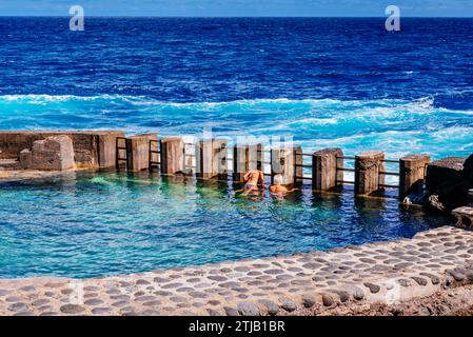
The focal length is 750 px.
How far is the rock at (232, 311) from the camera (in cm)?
973.4
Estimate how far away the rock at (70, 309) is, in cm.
982.8
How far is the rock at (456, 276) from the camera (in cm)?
1120.3
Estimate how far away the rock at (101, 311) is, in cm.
977.0
